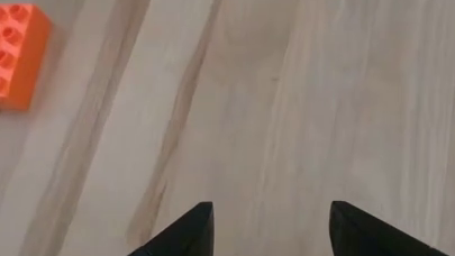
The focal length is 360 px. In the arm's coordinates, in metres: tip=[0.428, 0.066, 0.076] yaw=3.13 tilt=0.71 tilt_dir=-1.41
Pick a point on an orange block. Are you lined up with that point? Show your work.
Orange block: at (12, 35)
Going straight down, the gripper lands at: (280, 242)
Offset right in the picture ≈ -0.148 m
Offset up in the picture ≈ 0.115 m
Picture right, in the arm's axes = (cos(yaw), sin(yaw)) = (cos(3.13), sin(3.13)) = (-1.000, 0.012)
Picture up, in the arm's axes = (-sin(yaw), cos(yaw)) = (-0.012, -1.000)
Move = offset right · picture right + offset up · picture up = -0.148 · (-1.000, 0.012) + 0.115 · (-0.012, -1.000) = (0.147, -0.117) m
New position = tip + move = (0.428, 0.066) + (0.147, -0.117) = (0.575, -0.051) m
Distance to move = √(0.147² + (-0.117)²) = 0.188 m
Lined up (within 0.02 m)? 0.188 ≥ 0.02, so no
